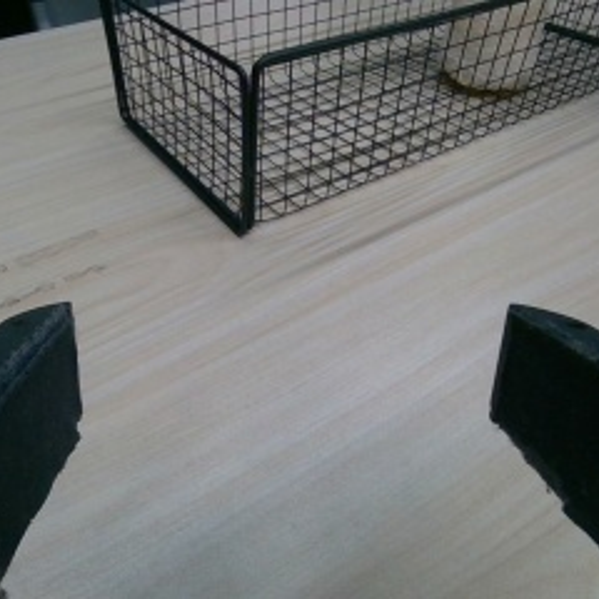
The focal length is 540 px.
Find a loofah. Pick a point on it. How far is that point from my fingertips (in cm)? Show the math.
Where the fingertips would meet: at (288, 330), depth ≈ 11.2 cm
Loofah: at (495, 46), depth ≈ 34.5 cm
Ahead = object depth - fingertip depth = 34.5 - 11.2 = 23.3 cm
Right of the fingertips ≈ 15.5 cm
Down from the fingertips ≈ -16.9 cm
Distance = sqrt(ahead^2 + right^2 + down^2) = sqrt(23.3^2 + 15.5^2 + (-16.9)^2) = 32.7 cm
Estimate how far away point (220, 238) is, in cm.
26.4
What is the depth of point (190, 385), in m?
0.202
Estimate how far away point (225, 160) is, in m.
0.311
